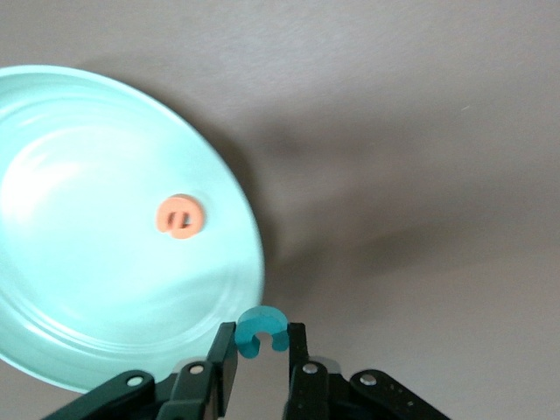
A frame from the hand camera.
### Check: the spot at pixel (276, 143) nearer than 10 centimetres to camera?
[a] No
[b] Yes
a

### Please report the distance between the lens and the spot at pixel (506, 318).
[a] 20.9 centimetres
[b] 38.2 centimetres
a

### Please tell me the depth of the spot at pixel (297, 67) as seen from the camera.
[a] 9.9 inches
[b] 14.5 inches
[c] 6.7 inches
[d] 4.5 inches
c

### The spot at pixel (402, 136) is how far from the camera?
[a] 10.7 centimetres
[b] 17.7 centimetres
b

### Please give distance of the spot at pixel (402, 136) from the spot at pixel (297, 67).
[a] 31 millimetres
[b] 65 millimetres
b

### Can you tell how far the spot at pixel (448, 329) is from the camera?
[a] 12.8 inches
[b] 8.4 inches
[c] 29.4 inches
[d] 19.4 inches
b

